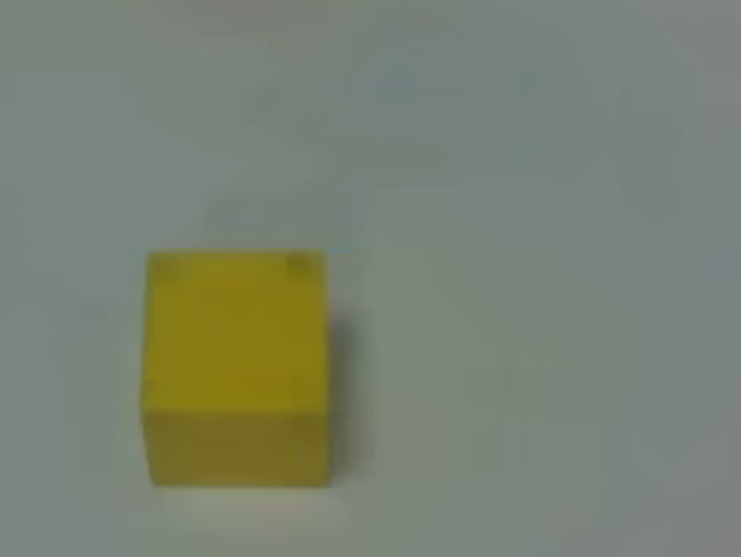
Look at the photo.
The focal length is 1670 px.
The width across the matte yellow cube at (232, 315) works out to 0.038 m.
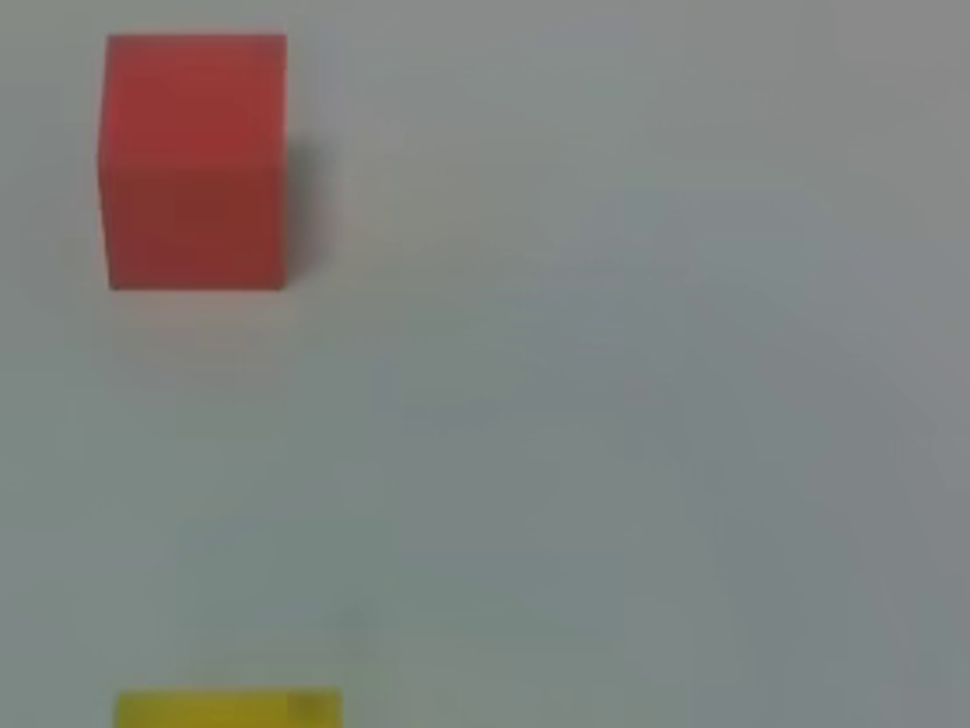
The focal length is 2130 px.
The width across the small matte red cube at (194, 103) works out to 0.039 m.
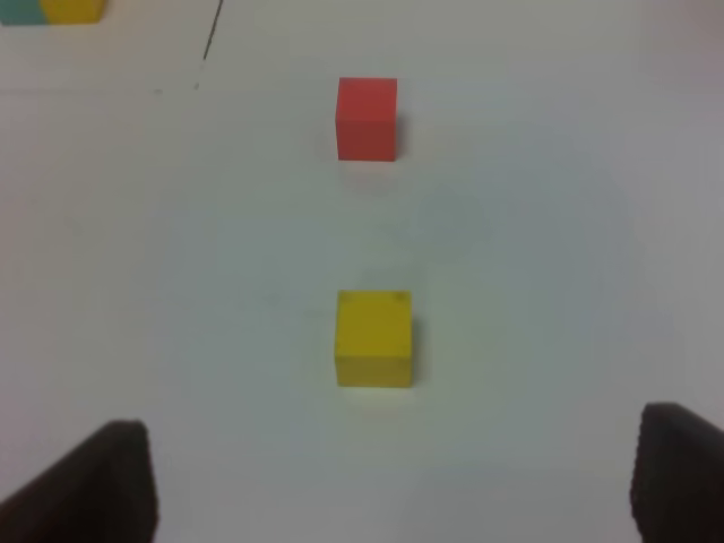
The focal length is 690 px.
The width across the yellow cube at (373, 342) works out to 0.038 m.
